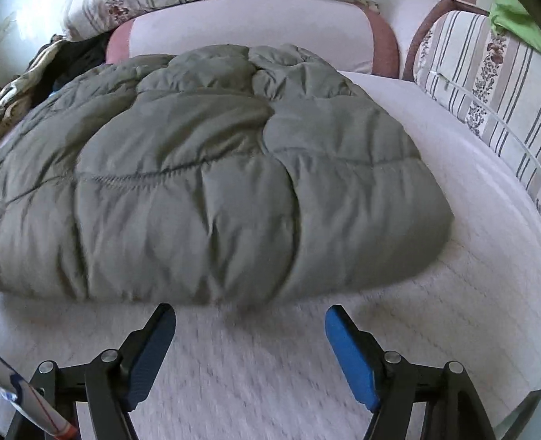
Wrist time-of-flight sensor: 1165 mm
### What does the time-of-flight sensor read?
The time-of-flight sensor reads 1165 mm.

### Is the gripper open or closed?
Open, with jaws apart

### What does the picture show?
A puffy grey-green quilted item lies on a pale quilted surface in front of two black gripper jaws, with cushions and fabrics behind it.

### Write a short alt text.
A robot gripper approaches a puffy grey-green quilted item on pale padded furniture.

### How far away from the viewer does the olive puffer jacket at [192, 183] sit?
Approx. 100 millimetres

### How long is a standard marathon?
About 42.2 kilometres

